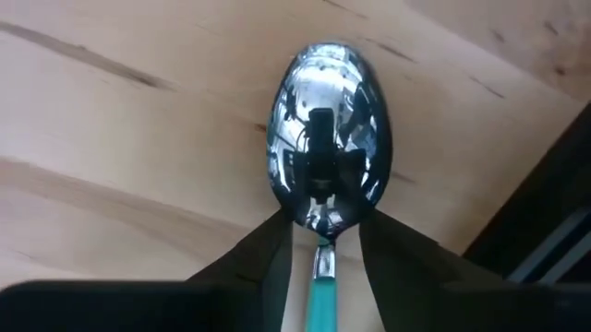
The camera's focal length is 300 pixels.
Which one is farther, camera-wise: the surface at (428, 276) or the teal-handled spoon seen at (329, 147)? The teal-handled spoon seen at (329, 147)
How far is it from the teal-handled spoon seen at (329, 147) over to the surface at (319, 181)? 1.1 cm
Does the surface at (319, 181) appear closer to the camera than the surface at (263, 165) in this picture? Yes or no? Yes
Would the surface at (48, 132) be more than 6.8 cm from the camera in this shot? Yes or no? Yes
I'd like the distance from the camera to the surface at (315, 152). 8.8 cm
